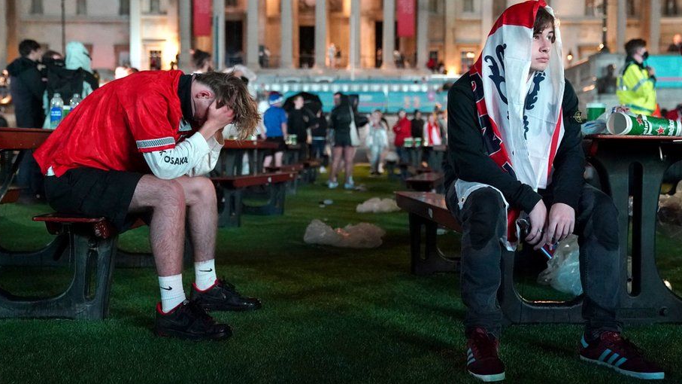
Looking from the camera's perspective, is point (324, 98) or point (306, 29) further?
point (306, 29)

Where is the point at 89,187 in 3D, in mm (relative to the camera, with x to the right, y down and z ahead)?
(-1213, -24, 3938)

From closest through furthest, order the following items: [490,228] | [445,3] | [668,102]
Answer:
[490,228]
[668,102]
[445,3]

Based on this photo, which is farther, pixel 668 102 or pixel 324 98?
pixel 324 98

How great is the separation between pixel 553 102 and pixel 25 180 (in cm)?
924

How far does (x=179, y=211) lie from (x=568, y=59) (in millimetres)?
49984

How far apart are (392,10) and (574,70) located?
3148 cm

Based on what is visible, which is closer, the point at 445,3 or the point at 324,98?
the point at 324,98

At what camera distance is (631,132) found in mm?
3807

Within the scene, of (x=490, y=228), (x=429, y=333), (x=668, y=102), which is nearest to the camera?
(x=490, y=228)

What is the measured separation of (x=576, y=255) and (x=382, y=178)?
15519 millimetres

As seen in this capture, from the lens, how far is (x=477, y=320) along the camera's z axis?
334cm

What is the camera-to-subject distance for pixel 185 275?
18.3 ft

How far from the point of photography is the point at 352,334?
3936mm

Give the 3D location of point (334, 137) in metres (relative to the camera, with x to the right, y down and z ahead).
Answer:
(-0.13, -1.06, 15.92)

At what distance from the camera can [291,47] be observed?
6126 cm

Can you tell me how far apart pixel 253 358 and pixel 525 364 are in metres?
1.15

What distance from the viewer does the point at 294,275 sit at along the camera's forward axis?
5.71m

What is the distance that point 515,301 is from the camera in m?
4.05

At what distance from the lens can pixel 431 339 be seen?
385cm

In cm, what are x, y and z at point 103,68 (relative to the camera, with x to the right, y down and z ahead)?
(-1915, -997, 6587)

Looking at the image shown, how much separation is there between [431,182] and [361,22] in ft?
200

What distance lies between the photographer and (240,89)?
12.9 ft
